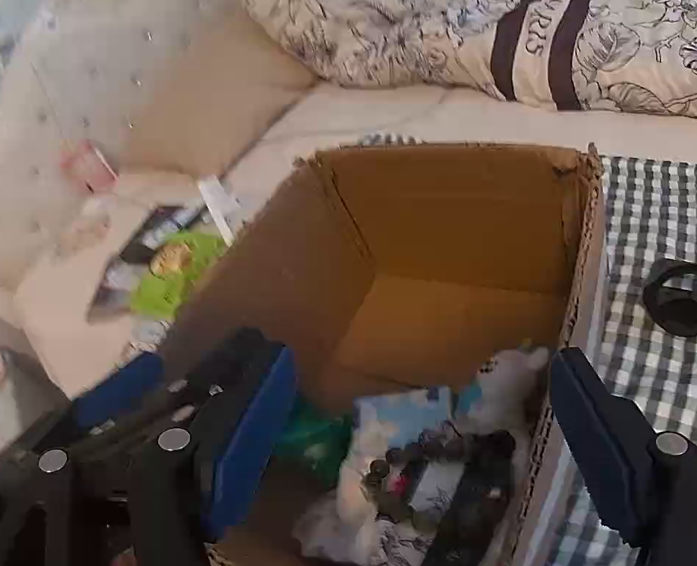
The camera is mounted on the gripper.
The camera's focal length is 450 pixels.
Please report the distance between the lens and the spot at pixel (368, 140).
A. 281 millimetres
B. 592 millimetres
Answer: B. 592 millimetres
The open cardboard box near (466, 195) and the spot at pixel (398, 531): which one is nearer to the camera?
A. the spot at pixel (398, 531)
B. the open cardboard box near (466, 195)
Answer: A. the spot at pixel (398, 531)
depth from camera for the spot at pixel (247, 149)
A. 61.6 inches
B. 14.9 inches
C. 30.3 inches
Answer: C. 30.3 inches
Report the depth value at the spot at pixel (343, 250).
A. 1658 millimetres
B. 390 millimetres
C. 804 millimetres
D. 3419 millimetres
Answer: B. 390 millimetres
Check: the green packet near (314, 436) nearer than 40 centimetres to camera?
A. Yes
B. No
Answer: A. Yes
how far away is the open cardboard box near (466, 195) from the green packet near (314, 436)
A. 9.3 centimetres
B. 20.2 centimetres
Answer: B. 20.2 centimetres
